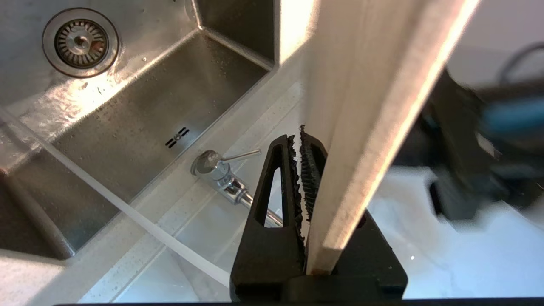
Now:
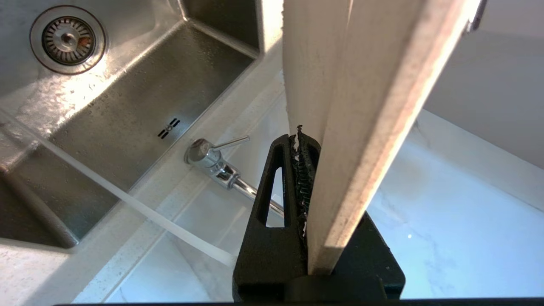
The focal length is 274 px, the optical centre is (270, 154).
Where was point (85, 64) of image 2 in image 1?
[96, 68]
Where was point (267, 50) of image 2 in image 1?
[282, 62]
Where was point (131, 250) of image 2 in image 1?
[129, 263]
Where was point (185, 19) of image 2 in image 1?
[200, 28]
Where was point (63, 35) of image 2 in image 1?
[77, 37]
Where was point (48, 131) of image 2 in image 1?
[53, 135]
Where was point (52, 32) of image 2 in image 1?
[66, 34]
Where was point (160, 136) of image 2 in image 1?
[167, 145]
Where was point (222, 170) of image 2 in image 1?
[229, 183]
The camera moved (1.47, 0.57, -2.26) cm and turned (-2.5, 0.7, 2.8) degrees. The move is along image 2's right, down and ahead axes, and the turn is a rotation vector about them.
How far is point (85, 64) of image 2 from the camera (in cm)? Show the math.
Match in image 1: (96, 68)
Lens distortion: small
Corrected for the turn = (96, 68) rotated by (2.5, -0.7, -2.8) degrees = (84, 63)
Parallax in x = 84 - 85 = -1 px, too small to triangulate
Depth ≈ 50.7 cm
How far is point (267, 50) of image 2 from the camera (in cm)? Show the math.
Match in image 1: (282, 62)
Lens distortion: small
Corrected for the turn = (282, 62) rotated by (2.5, -0.7, -2.8) degrees = (274, 48)
Parallax in x = 274 - 267 = 7 px, too small to triangulate
Depth ≈ 60.4 cm
